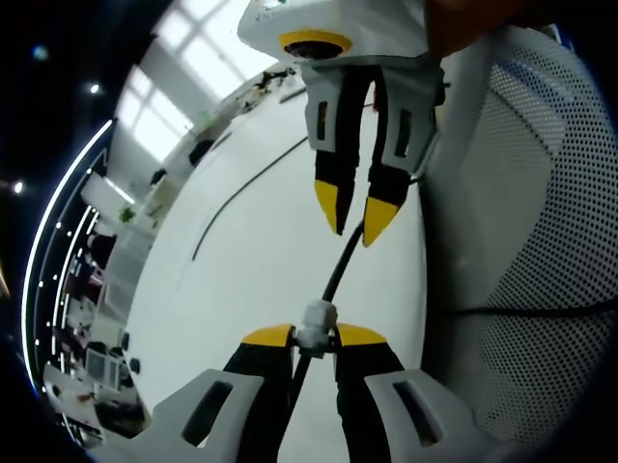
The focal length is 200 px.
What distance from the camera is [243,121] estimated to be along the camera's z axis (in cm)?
111.5

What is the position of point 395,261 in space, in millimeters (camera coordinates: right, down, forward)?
(97, 33, 224)

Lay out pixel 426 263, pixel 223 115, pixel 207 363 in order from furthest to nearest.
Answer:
1. pixel 223 115
2. pixel 207 363
3. pixel 426 263

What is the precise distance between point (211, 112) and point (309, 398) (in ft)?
10.020

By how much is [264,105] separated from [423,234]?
49.37 inches

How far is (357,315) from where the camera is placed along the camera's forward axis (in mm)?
214

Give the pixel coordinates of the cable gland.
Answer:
(311, 324)

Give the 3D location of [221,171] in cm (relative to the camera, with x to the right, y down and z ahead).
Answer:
(-36.0, -24.7, 73.1)

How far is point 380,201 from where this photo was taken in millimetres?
118

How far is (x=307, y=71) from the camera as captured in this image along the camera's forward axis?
9.8cm

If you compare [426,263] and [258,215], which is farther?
[258,215]

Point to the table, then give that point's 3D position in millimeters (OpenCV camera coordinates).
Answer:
(241, 288), at (-121, 96, 329)

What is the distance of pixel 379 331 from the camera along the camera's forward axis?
0.192 metres

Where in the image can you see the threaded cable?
(339, 268)

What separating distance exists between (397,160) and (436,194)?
0.178 m

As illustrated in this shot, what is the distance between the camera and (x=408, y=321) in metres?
0.182

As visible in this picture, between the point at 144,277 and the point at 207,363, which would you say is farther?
the point at 144,277

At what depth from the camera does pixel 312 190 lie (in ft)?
1.211

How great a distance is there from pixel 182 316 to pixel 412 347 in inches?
18.62

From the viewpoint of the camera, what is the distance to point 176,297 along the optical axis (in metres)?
0.442
